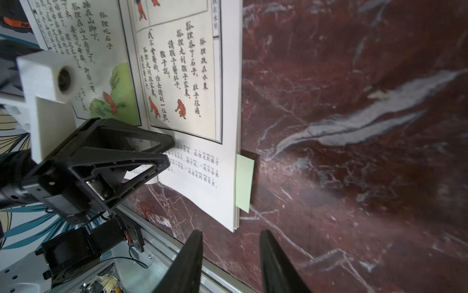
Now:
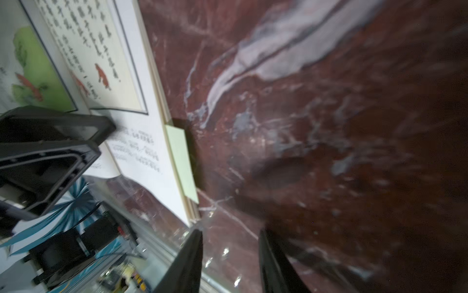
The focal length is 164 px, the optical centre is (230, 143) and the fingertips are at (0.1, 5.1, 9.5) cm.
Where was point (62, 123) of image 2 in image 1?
[138, 136]
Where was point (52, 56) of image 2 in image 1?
[135, 85]
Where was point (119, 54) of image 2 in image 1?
[209, 100]
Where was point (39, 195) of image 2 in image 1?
[115, 192]
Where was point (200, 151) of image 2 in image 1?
[259, 175]
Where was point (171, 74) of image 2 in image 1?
[252, 124]
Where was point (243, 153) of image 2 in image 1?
[296, 181]
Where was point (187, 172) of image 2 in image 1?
[247, 189]
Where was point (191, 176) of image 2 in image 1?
[249, 192]
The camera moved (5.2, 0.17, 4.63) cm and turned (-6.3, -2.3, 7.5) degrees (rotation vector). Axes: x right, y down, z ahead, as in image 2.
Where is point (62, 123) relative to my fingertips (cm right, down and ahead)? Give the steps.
Match in image 1: (138, 136)
Lens distortion: small
With the camera's turn undone = (138, 136) rotated by (6.3, 2.3, -7.5) degrees = (145, 130)
Parallax in x = 145 - 62 = 83 px
Pixels from centre = 145 - 230 = -85 px
Depth = (focal length * move right - pixels from centre * move ahead) / parallax = (164 * 5.2 - (-85) * 4.63) / 83 = (852.8 - (-393.55)) / 83 = 1246.35 / 83 = 15.0 cm
Right of the camera ~ -15.3 cm
Down from the camera ~ -1.7 cm
From the fingertips = (right, down, depth) - fingertips = (-15.3, -1.7, 15.0) - (0.1, 5.1, 9.5) = (-15.4, -6.8, 5.5) cm
Between the fingers? no
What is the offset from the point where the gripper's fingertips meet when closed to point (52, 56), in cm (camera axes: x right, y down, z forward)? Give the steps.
Match in image 1: (135, 85)
Lens distortion: small
With the camera's turn undone = (135, 85) rotated by (6.3, 2.3, -7.5) degrees = (132, 79)
Parallax in x = 132 - 52 = 80 px
Pixels from centre = 132 - 230 = -98 px
Depth = (focal length * move right - pixels from centre * move ahead) / parallax = (164 * 5.2 - (-98) * 4.63) / 80 = (852.8 - (-453.74)) / 80 = 1306.54 / 80 = 16.3 cm
Right of the camera ~ -17.7 cm
Down from the camera ~ -8.2 cm
From the fingertips = (right, down, depth) - fingertips = (-17.7, -8.2, 16.3) - (0.1, 5.1, 9.5) = (-17.8, -13.3, 6.8) cm
Between the fingers? no
